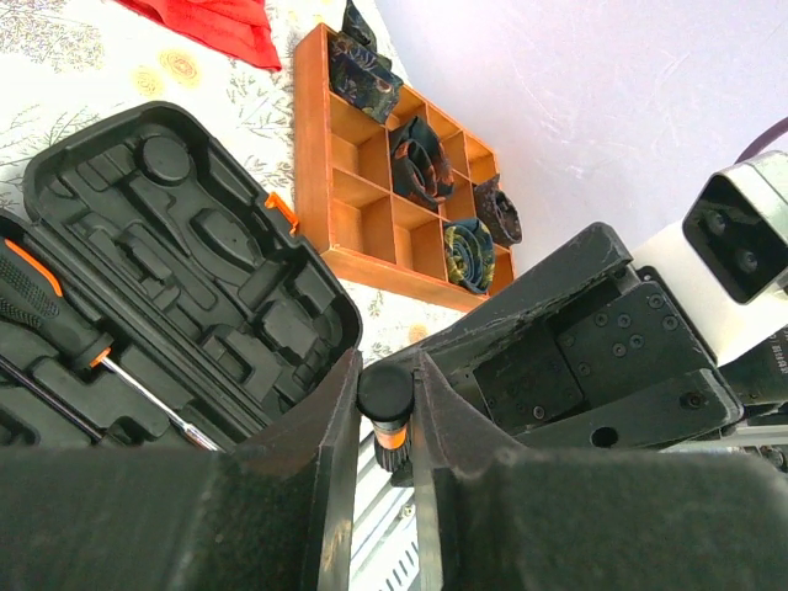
Which way, left or right, is the correct direction to pan the camera to centre the black-ribbed screwdriver at (31, 292)?
left
If I push the black-ribbed screwdriver at (31, 292) from its right side, will it move toward the centre or away from the centre of the photo?
away from the centre
